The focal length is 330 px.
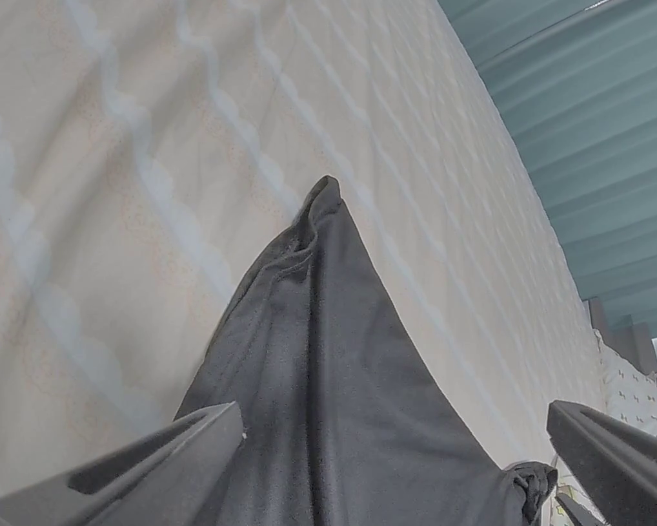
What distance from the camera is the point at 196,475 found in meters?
0.077

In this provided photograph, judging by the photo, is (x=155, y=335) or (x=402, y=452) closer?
(x=155, y=335)

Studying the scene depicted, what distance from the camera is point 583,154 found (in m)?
1.099

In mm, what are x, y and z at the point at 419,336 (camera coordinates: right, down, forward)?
(82, 69, 300)

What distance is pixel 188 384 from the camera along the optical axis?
0.527 feet

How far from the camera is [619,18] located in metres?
0.749

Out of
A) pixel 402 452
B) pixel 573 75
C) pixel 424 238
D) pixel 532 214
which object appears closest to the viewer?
pixel 402 452

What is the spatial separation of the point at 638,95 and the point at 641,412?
49.17 inches

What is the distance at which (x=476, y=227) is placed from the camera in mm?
478

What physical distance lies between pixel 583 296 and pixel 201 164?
1884mm

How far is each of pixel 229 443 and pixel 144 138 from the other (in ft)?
0.525

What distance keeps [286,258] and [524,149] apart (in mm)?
1421

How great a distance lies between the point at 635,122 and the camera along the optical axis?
908 millimetres

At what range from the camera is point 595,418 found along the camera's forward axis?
0.212 ft

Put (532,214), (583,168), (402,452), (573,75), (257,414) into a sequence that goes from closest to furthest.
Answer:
1. (257,414)
2. (402,452)
3. (532,214)
4. (573,75)
5. (583,168)

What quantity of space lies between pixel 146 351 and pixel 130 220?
0.064m

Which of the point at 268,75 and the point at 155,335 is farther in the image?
the point at 268,75

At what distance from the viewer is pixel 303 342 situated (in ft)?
0.679

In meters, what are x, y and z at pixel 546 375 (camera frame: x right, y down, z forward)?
(0.409, 0.223, 0.542)

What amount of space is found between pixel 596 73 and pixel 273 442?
1521 millimetres

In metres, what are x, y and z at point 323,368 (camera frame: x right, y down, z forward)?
(-0.004, 0.066, 0.207)

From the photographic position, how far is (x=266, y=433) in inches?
6.79

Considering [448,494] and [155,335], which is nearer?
[155,335]
